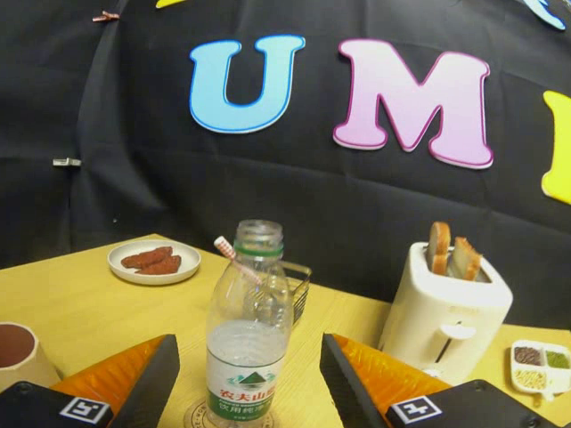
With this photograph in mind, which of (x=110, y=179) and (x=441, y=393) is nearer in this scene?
(x=441, y=393)

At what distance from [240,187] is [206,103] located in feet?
0.884

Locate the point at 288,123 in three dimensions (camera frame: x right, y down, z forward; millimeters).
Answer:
(9, -229, 614)

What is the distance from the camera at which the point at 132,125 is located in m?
0.794

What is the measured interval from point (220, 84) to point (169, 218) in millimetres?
461

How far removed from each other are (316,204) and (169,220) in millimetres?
454

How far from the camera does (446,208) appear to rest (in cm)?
52.9

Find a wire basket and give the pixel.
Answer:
[297,284]

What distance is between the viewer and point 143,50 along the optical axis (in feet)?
2.439

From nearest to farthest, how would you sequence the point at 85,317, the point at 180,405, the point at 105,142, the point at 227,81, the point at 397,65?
the point at 180,405 → the point at 85,317 → the point at 397,65 → the point at 227,81 → the point at 105,142

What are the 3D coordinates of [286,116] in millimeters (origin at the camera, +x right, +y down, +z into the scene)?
(6, -248, 612)

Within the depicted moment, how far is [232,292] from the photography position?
0.169 metres

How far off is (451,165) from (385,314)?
357mm

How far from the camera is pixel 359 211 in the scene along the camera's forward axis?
1.937 ft

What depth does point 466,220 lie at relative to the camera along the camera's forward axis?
1.698ft

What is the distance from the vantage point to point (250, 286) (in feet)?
0.549

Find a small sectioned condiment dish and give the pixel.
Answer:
(542,367)

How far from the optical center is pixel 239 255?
17.3 centimetres

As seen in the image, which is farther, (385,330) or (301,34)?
(301,34)

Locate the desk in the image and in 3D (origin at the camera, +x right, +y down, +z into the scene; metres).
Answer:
(61,311), at (-0.351, 0.178, 0.339)
